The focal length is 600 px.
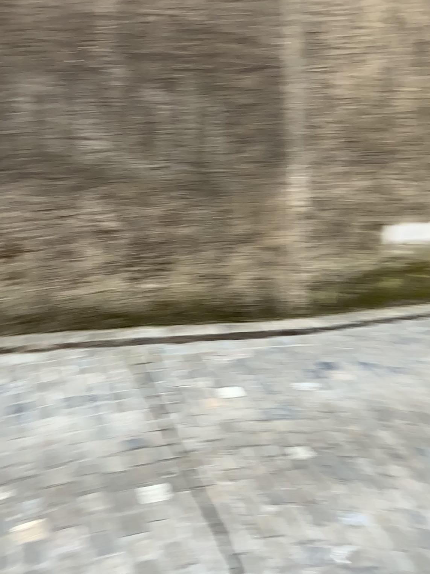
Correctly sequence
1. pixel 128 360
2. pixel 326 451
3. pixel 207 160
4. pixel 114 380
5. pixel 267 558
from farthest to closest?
pixel 207 160 > pixel 128 360 > pixel 114 380 > pixel 326 451 > pixel 267 558

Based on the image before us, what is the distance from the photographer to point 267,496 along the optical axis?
2.09 metres

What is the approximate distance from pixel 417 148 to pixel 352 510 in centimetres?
247

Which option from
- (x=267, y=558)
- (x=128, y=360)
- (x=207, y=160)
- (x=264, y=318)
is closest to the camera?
(x=267, y=558)

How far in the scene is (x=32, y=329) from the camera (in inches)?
131

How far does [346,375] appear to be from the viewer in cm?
300

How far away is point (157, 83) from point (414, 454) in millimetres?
2186

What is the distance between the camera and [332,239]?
11.8 ft

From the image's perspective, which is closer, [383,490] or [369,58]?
[383,490]

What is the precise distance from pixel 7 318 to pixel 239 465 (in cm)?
167

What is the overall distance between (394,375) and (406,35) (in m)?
1.98

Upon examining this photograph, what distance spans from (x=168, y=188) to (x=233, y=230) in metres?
0.44

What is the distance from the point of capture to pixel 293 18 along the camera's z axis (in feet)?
10.7

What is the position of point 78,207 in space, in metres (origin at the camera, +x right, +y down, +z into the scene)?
(-0.73, -0.42, 3.21)

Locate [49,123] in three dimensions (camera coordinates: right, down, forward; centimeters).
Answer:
(-85, -84, 309)

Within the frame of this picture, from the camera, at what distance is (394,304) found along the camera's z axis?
390 cm

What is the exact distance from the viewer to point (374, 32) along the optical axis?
344 cm

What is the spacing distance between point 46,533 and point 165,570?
0.41 meters

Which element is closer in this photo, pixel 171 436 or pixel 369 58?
pixel 171 436

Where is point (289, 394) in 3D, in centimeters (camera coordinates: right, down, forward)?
(35, 50, 279)

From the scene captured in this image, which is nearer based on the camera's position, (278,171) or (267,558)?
(267,558)

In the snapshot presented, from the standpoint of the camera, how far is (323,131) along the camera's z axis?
3.44 m

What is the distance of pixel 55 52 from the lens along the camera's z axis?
302 centimetres
